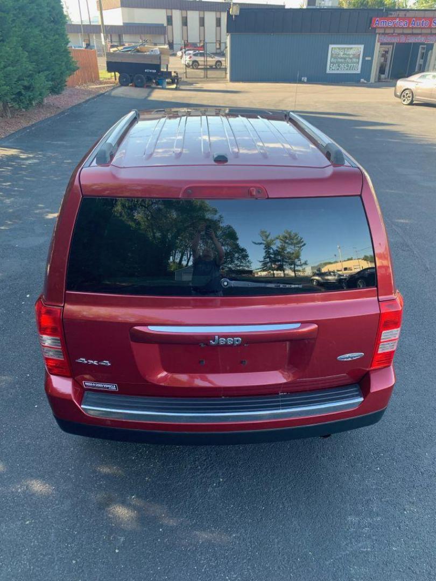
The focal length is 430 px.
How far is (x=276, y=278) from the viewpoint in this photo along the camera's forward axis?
2.30m

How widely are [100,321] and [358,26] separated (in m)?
36.5

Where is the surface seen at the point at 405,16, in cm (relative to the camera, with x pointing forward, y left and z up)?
(3178, -1377, 2015)

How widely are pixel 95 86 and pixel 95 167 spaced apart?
29.4 metres

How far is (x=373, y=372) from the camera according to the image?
259cm

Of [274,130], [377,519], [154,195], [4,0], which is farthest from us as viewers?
[4,0]

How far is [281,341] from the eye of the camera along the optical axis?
2.34m

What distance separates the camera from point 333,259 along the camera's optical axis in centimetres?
233

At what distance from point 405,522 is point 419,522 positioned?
83mm

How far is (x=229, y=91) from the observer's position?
27578mm

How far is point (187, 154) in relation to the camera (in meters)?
2.54

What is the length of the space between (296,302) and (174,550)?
1609 millimetres

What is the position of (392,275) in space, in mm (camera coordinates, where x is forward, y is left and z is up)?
(2449, -991, 87)

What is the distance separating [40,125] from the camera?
1531 cm

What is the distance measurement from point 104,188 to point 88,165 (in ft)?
0.95

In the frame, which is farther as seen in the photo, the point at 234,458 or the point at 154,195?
the point at 234,458

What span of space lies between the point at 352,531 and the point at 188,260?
1.93 metres

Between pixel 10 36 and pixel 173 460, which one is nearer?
pixel 173 460

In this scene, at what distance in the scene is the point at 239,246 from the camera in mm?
2260

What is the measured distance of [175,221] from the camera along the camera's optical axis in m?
2.23

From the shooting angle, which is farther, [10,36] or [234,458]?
[10,36]

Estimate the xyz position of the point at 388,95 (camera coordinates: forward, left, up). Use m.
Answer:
(25.62, -10.14, 11.58)

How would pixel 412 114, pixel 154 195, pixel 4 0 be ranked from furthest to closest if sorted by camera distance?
pixel 412 114
pixel 4 0
pixel 154 195
